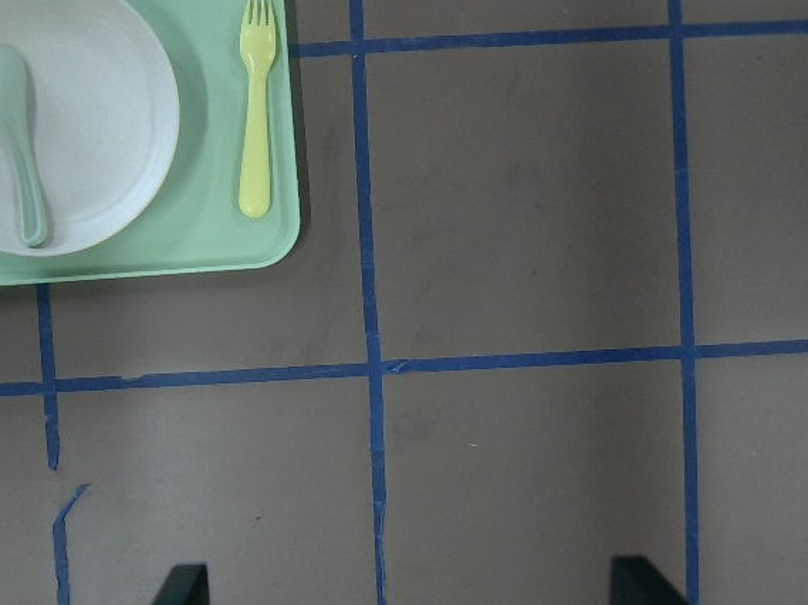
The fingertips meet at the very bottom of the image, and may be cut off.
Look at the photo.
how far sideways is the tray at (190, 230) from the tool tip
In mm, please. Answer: left by 137mm
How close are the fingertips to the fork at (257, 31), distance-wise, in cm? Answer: about 42.3cm
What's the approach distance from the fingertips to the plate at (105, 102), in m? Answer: about 0.339m
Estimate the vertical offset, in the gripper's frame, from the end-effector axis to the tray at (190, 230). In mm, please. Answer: up by 103mm
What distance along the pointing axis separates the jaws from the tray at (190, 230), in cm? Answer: about 33.6cm
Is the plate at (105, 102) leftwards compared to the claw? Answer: yes
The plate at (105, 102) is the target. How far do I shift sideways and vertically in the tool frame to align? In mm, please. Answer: left by 197mm, up by 195mm
